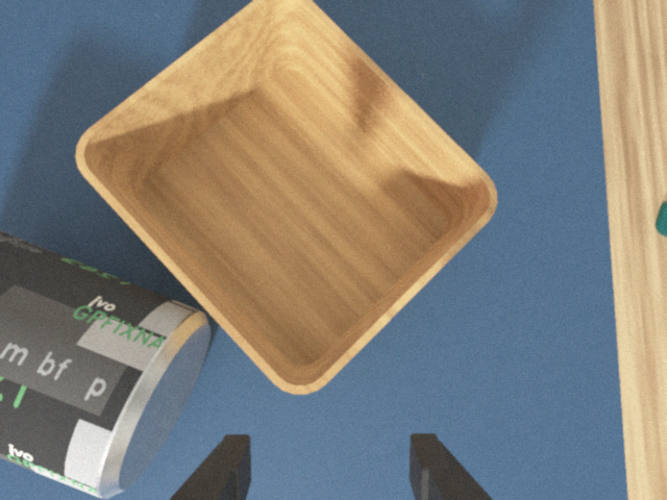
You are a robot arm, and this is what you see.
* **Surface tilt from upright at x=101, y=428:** 84°
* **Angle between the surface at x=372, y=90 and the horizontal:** 90°
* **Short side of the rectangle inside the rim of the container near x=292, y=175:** 11 cm
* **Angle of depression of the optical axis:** 81°
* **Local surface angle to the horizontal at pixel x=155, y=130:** 90°
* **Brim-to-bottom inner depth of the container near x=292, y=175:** 5 cm
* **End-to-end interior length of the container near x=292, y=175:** 13 cm
